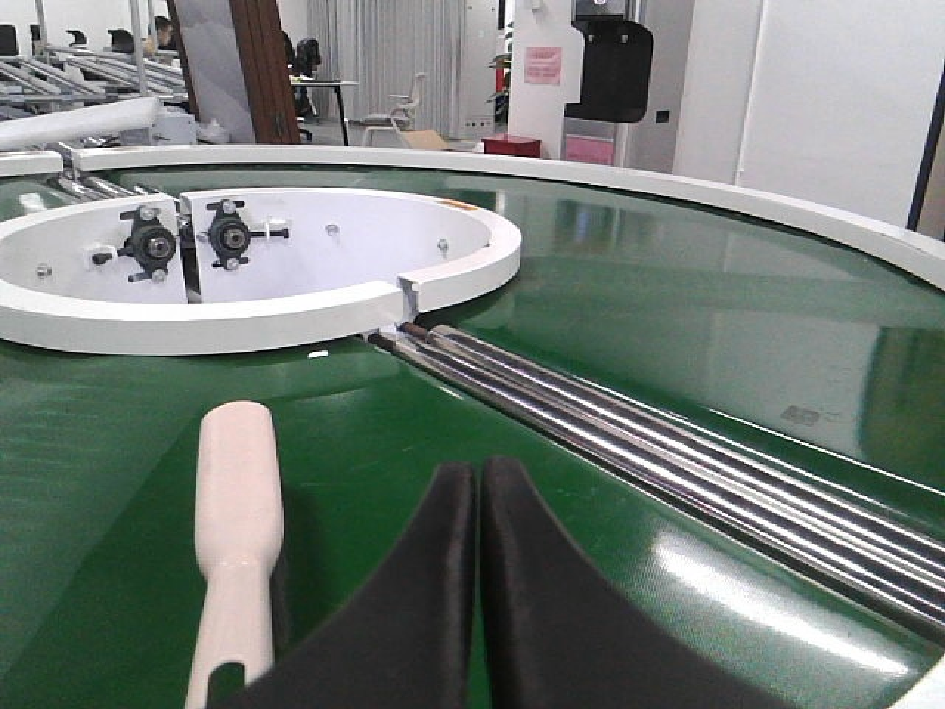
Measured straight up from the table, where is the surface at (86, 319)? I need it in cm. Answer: 3.6 cm
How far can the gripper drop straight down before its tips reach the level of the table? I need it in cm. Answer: 18.3 cm
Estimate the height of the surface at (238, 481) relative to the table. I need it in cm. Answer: 5.8 cm
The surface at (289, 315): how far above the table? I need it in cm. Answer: 3.4 cm
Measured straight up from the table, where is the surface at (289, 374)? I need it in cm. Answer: 0.0 cm
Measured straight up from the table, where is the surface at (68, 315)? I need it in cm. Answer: 3.7 cm
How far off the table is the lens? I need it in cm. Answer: 25.5 cm
